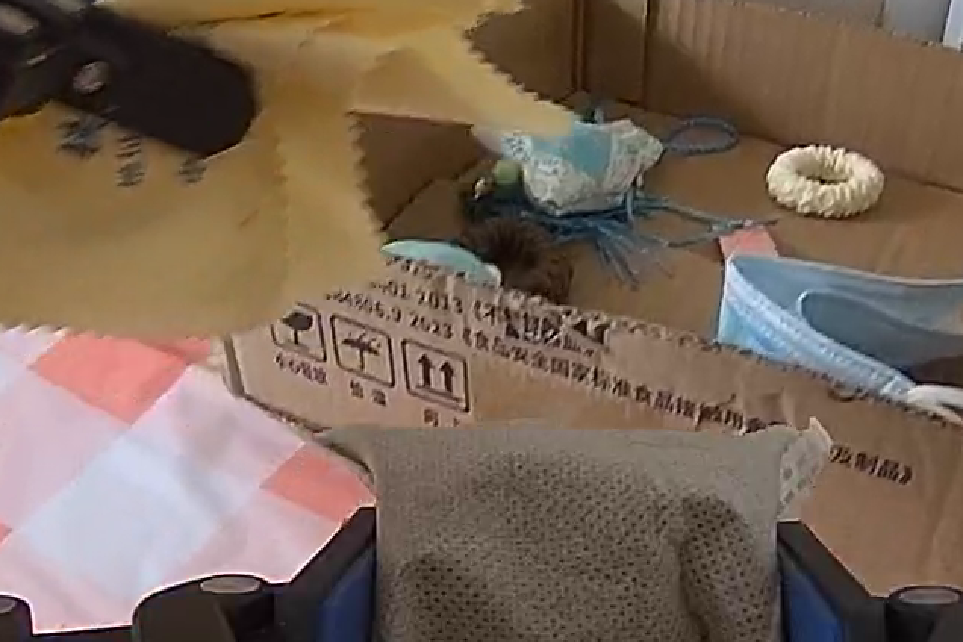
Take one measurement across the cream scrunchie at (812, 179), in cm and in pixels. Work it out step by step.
True size ≈ 4.8 cm
Opposite edges: (766, 181), (883, 181)
Size in pixels = 883 - 766 = 117 px
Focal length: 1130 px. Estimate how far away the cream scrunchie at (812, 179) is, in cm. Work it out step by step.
Depth = focal length · true size / size in pixels = 1130 · 4.8 / 117 = 46.4 cm
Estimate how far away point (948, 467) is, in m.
0.246
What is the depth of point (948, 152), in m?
0.468
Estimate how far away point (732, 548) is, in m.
0.127
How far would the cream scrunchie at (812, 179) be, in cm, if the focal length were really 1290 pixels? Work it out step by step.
Depth = focal length · true size / size in pixels = 1290 · 4.8 / 117 = 52.9 cm
